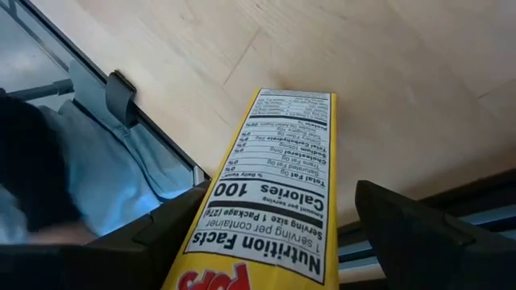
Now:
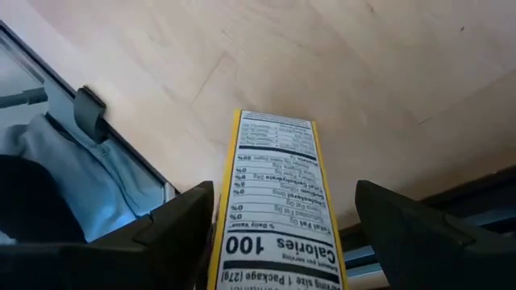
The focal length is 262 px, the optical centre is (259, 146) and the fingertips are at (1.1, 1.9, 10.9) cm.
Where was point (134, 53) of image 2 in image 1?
[165, 35]
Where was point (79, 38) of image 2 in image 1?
[114, 24]
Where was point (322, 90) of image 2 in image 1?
[364, 65]
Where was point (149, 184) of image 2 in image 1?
[172, 164]
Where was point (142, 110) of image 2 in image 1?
[172, 93]
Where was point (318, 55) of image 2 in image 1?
[363, 27]
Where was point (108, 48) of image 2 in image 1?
[140, 31]
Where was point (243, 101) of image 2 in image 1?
[277, 80]
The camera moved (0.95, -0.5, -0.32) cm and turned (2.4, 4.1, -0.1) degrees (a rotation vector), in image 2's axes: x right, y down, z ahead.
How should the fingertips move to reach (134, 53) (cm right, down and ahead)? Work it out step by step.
Match in image 1: (165, 35)
Lens distortion: small, but the shift is too small to rely on once the turn is undone
Depth: about 17.7 cm
Right of the camera: about -8.6 cm
Down from the camera: about -6.4 cm
From the fingertips = (right, down, depth) - fingertips = (-8.6, -6.4, 17.7) - (1.1, 1.9, 10.9) = (-9.7, -8.3, 6.8) cm
If I closed now, would that point be between the fingertips? no
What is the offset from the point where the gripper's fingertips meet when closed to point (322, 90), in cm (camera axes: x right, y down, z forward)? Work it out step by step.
Match in image 1: (364, 65)
Lens distortion: small
Corrected for the turn = (364, 65) rotated by (-2.4, -4.1, 0.1) degrees = (342, 79)
Parallax in x = 342 - 322 = 20 px
Pixels from centre = 342 - 259 = 83 px
Depth = (focal length * move right - pixels from centre * move ahead) / parallax = (262 * 0.95 - 83 * (-0.32)) / 20 = (248.9 - (-26.56)) / 20 = 275.46 / 20 = 13.8 cm
Right of the camera = (x - centre x) * depth / focal length = (322 - 259) * 13.8 / 262 = 3.3 cm
Down from the camera = (y - centre y) * depth / focal length = (90 - 146) * 13.8 / 262 = -2.9 cm
From the fingertips = (right, down, depth) - fingertips = (3.3, -2.9, 13.8) - (1.1, 1.9, 10.9) = (2.2, -4.8, 2.9) cm
If I closed now, would that point be between the fingertips? no
